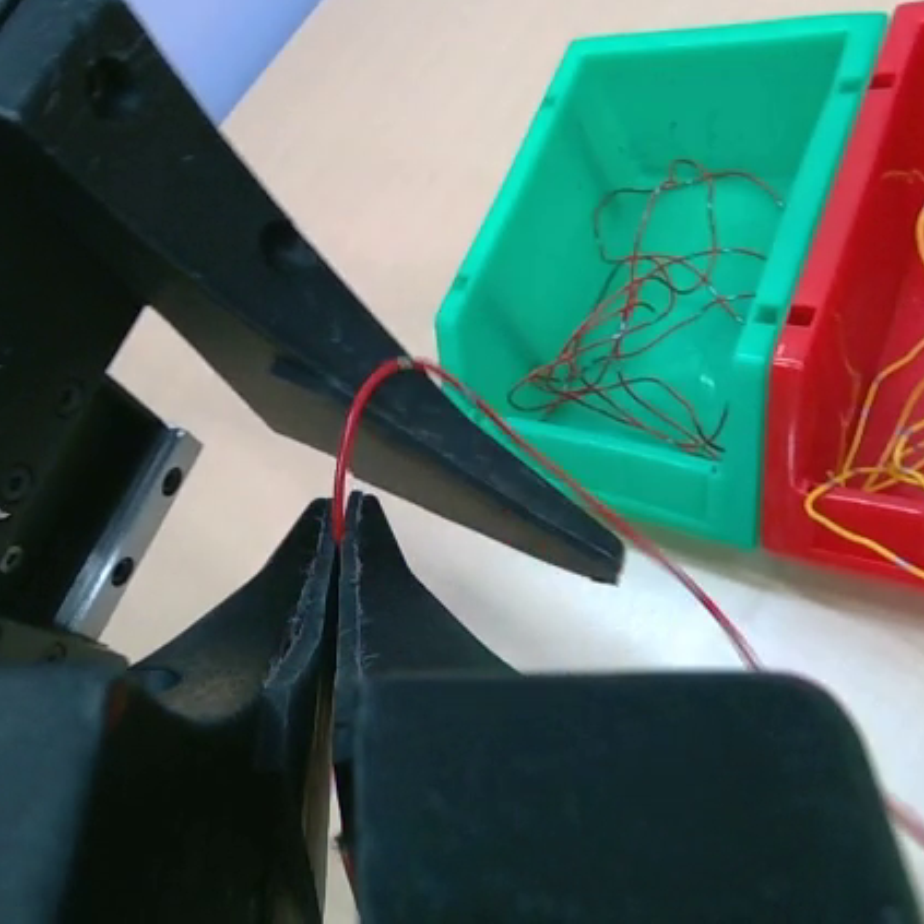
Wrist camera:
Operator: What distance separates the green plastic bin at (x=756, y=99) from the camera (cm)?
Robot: 32.9 cm
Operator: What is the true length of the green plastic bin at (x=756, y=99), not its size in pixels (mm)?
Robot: 176 mm
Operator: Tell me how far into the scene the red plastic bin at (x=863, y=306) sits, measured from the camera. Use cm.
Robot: 27.3 cm
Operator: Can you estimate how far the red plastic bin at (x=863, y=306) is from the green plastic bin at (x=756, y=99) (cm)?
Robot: 10.3 cm
